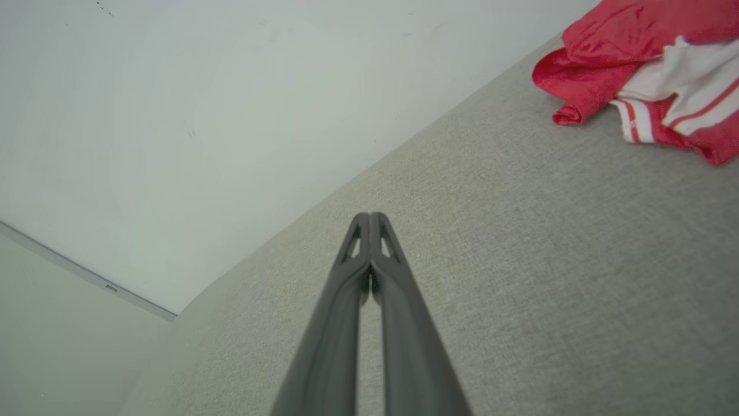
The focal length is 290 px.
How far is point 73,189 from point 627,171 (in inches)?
44.13

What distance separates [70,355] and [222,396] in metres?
0.900

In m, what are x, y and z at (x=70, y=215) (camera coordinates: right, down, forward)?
(-0.869, 0.032, 0.785)

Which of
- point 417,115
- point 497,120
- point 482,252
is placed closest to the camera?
point 482,252

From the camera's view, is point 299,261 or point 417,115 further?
point 417,115

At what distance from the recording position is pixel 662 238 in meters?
0.143

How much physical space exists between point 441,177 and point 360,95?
0.368 metres

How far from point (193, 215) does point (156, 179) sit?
5.05 inches

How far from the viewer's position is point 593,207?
0.176 metres

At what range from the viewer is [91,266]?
2.992 ft

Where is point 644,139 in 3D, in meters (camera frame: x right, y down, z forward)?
(0.179, -0.042, 0.176)

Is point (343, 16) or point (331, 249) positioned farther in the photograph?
point (343, 16)

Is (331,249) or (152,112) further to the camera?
(152,112)

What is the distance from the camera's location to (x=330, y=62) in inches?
22.01

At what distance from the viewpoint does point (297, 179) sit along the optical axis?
703 millimetres

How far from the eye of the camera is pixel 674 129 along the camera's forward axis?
0.160 meters

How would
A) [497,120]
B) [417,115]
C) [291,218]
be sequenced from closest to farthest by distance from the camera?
[497,120], [417,115], [291,218]

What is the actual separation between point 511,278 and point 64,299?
125.9 centimetres

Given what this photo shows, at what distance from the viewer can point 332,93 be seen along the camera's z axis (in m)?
0.591

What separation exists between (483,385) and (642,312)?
87mm

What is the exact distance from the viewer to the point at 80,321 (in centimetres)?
84.2

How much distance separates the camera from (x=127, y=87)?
591mm

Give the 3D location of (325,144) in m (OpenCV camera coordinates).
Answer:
(-0.097, -0.139, 0.651)
